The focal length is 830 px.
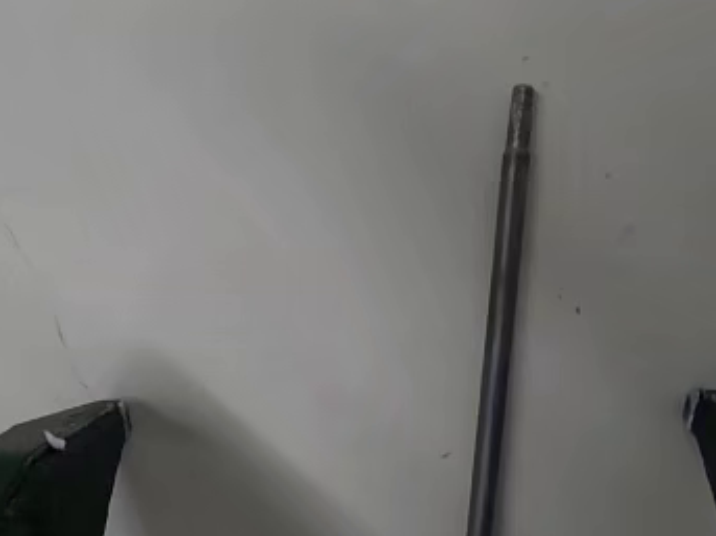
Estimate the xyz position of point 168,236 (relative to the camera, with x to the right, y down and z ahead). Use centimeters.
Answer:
(-2.4, -0.4, 10.5)

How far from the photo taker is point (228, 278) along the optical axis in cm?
10.4

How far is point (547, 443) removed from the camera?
4.04 inches

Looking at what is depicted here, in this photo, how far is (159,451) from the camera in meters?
0.104

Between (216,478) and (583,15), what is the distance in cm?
7.4

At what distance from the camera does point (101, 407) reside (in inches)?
3.44

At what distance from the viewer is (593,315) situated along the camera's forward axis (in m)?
0.103

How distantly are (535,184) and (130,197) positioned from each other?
0.166 ft

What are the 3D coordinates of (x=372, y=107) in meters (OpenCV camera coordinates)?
(0.002, -0.020, 0.104)

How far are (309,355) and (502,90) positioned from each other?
4.0 centimetres

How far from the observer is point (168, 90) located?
104mm

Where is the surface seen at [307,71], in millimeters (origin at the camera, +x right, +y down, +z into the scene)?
(-6, -24, 104)

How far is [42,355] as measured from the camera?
0.344 feet

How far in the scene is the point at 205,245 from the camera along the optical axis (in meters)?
0.104

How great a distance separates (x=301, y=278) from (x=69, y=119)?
36mm

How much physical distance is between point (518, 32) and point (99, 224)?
5.7cm

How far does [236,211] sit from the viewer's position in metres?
0.104
